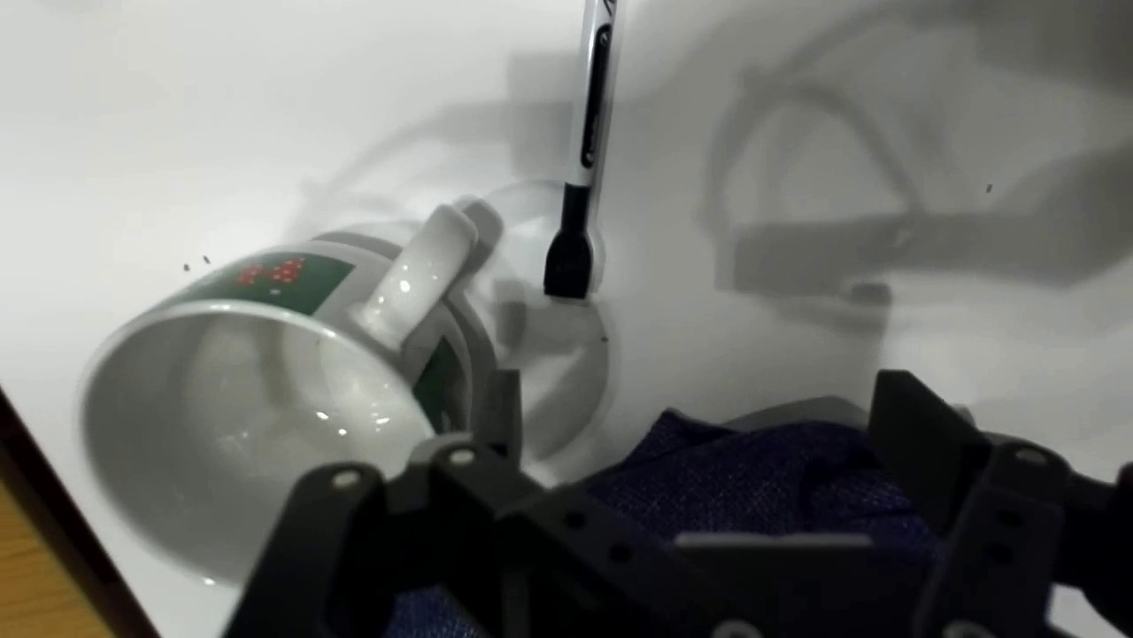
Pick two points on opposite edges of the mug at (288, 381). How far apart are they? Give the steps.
Actual span ≈ 13.4 cm
Edges: (113, 500), (464, 263)
Apparent span = √((464 − 113)² + (500 − 263)²) = 424 px
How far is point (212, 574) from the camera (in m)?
0.22
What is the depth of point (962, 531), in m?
0.09
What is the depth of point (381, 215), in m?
0.26
